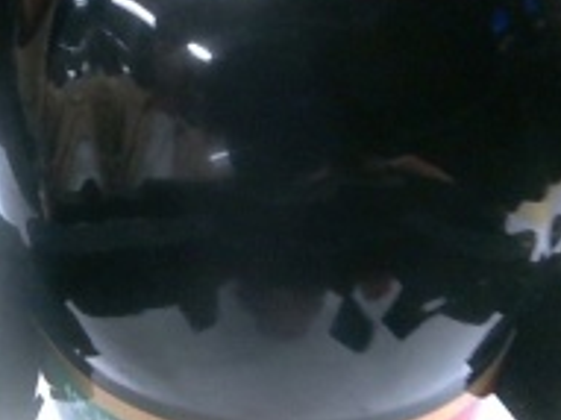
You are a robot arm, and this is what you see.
* **the spot at pixel (538, 118) observed depth:** 53 millimetres
* **3D distance between the spot at pixel (295, 356) and the spot at pixel (265, 274):** 9 millimetres
* **range to the spot at pixel (180, 312):** 56 millimetres
* **the spot at pixel (315, 251) distance to camera:** 52 millimetres
* **the spot at pixel (315, 251)–the spot at pixel (180, 312) distance:** 13 millimetres
